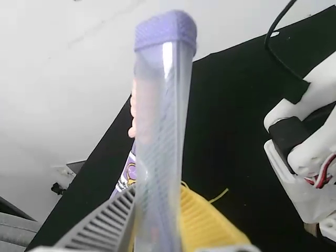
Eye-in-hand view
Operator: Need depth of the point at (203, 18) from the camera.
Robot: approximately 0.751m
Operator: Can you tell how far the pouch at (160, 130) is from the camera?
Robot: approximately 0.122m
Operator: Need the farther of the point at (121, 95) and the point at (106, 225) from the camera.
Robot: the point at (121, 95)
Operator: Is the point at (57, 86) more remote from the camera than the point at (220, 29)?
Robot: yes
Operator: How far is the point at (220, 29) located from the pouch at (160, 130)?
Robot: approximately 0.726m
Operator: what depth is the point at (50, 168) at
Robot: approximately 1.911m
